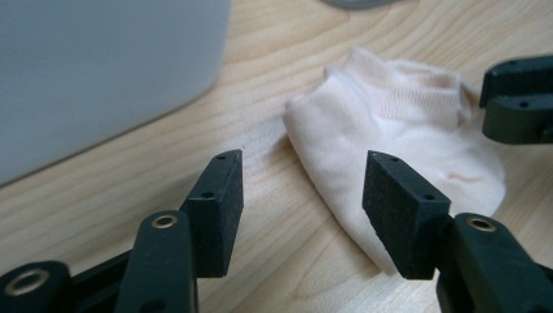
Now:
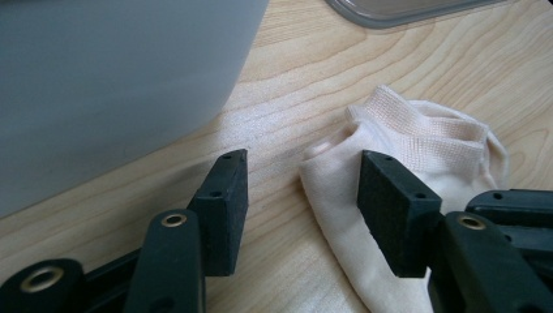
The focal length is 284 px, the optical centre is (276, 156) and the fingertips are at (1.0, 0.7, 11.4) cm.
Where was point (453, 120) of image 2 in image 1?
[428, 74]
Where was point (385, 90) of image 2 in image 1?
[360, 52]
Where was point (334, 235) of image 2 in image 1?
[327, 190]
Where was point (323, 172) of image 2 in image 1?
[305, 118]
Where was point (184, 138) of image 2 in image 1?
[184, 109]
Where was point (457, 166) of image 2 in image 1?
[435, 114]
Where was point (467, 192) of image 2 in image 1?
[450, 140]
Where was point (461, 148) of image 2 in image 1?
[436, 95]
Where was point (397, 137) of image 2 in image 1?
[375, 91]
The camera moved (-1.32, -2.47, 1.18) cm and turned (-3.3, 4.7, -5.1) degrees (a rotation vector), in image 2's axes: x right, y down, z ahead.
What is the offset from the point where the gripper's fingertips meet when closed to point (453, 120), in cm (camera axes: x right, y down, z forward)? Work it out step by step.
In image 1: (428, 74)
Lens distortion: small
Without the rotation = (428, 74) rotated by (3.3, -4.7, 5.1) degrees = (409, 72)
Shift in y = 72 - 120 = -48 px
Pixels from centre = 72 - 156 = -84 px
Depth = (focal length * move down - pixels from centre * move ahead) / shift = (284 * (-2.47) - (-84) * 1.18) / (-48) = (-701.48 - (-99.12)) / (-48) = -602.36 / (-48) = 12.5 cm
Right of the camera = (x - centre x) * depth / focal length = (453 - 276) * 12.5 / 284 = 7.8 cm
Down from the camera = (y - centre y) * depth / focal length = (120 - 156) * 12.5 / 284 = -1.6 cm
From the fingertips = (right, down, depth) - fingertips = (7.8, -1.6, 12.5) - (1.0, 0.7, 11.4) = (6.8, -2.3, 1.1) cm
Between the fingers? no
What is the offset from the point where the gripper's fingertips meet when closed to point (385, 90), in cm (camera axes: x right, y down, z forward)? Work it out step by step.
In image 1: (360, 52)
Lens distortion: small
Without the rotation = (360, 52) rotated by (3.3, -4.7, 5.1) degrees = (346, 43)
Shift in y = 43 - 90 = -47 px
Pixels from centre = 43 - 156 = -113 px
Depth = (focal length * move down - pixels from centre * move ahead) / shift = (284 * (-2.47) - (-113) * 1.18) / (-47) = (-701.48 - (-133.34)) / (-47) = -568.14 / (-47) = 12.1 cm
Right of the camera = (x - centre x) * depth / focal length = (385 - 276) * 12.1 / 284 = 4.6 cm
Down from the camera = (y - centre y) * depth / focal length = (90 - 156) * 12.1 / 284 = -2.8 cm
From the fingertips = (right, down, depth) - fingertips = (4.6, -2.8, 12.1) - (1.0, 0.7, 11.4) = (3.6, -3.5, 0.7) cm
Between the fingers? no
